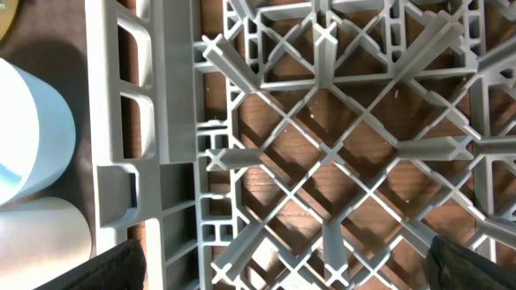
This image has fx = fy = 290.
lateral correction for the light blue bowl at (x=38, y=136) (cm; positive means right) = -17.0
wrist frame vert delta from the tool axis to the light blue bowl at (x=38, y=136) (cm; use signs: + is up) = 0.2
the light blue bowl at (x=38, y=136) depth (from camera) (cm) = 19.9
